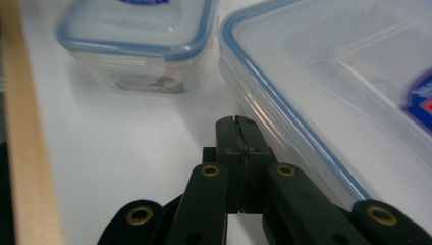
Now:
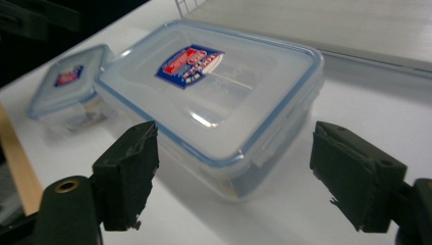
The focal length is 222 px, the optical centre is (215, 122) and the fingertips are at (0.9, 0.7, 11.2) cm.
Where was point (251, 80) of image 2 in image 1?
out of view
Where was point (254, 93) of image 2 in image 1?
out of view
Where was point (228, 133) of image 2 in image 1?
out of view
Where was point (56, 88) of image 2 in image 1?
[123, 5]
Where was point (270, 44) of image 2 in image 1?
out of view
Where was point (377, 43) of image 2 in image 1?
out of view
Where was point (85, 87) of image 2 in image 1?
[177, 29]
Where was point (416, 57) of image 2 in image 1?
out of view
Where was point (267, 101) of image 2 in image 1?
out of view
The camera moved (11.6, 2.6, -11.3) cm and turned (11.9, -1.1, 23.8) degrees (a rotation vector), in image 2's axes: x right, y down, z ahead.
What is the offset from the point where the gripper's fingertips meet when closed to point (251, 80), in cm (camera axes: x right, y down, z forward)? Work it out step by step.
Same point in image 1: out of view, so can't triangulate
Depth ~ 15.9 cm
Right of the camera = (x - centre x) * depth / focal length = (251 - 215) * 15.9 / 222 = 2.6 cm
Down from the camera = (y - centre y) * depth / focal length = (80 - 122) * 15.9 / 222 = -3.0 cm
Offset = (right, down, depth) - fingertips = (2.6, -3.0, 15.9) - (0.9, 0.7, 11.2) = (1.7, -3.7, 4.7) cm
If I closed now, would that point be between the fingertips? no
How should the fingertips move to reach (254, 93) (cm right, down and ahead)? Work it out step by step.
Same point in image 1: out of view, so can't triangulate
Depth ~ 15.0 cm
Right of the camera = (x - centre x) * depth / focal length = (254 - 215) * 15.0 / 222 = 2.6 cm
Down from the camera = (y - centre y) * depth / focal length = (93 - 122) * 15.0 / 222 = -2.0 cm
Offset = (right, down, depth) - fingertips = (2.6, -2.0, 15.0) - (0.9, 0.7, 11.2) = (1.7, -2.7, 3.8) cm
If I closed now, would that point be between the fingertips? no
